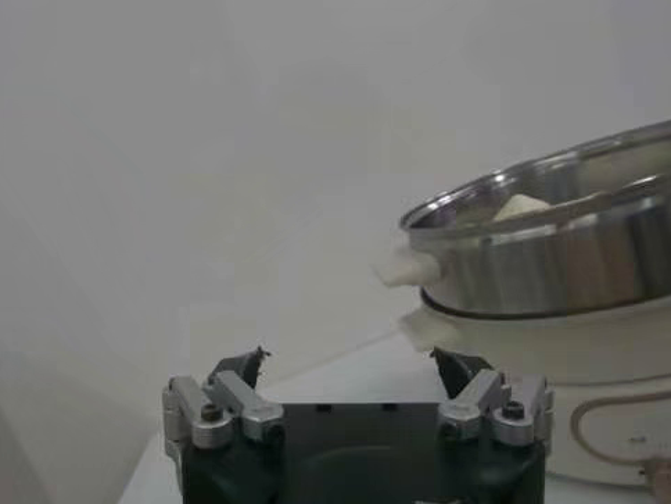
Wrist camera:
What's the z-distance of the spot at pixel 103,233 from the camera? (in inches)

25 inches

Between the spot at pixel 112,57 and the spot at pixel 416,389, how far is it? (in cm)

59 centimetres

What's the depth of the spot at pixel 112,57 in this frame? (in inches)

24 inches

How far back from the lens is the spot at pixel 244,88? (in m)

0.65 metres

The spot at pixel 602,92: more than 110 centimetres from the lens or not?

no

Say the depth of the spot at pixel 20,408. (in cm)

65 centimetres

